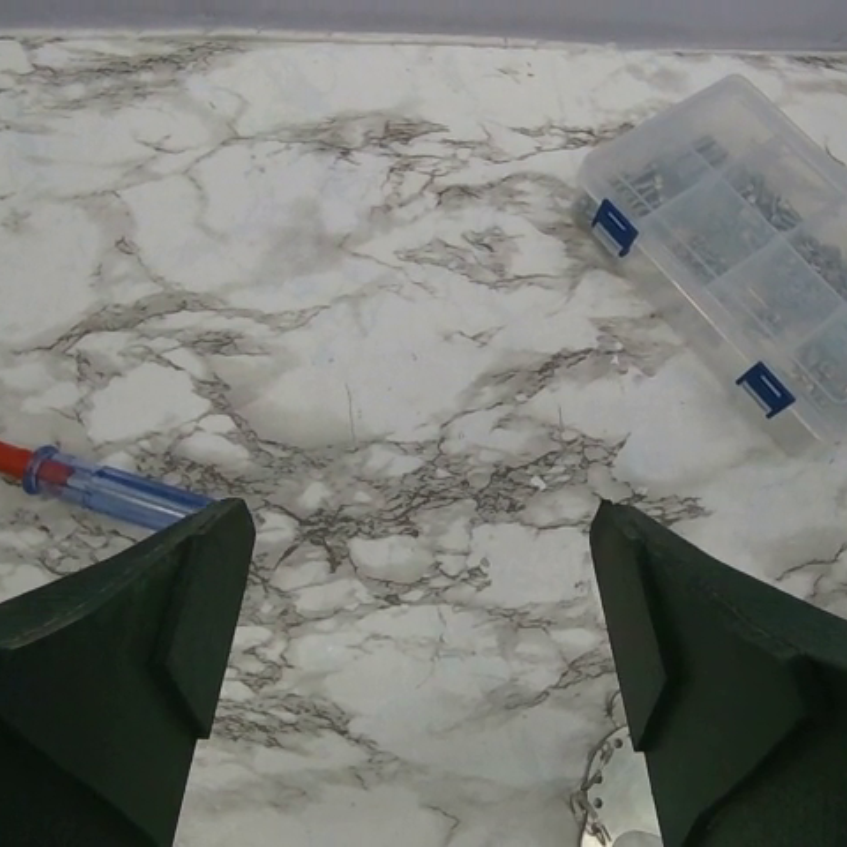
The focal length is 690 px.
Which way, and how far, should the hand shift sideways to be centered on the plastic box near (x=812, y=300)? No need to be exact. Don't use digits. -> Right: one hundred ninety-eight millimetres.
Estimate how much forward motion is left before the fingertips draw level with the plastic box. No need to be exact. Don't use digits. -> Two hundred five millimetres.
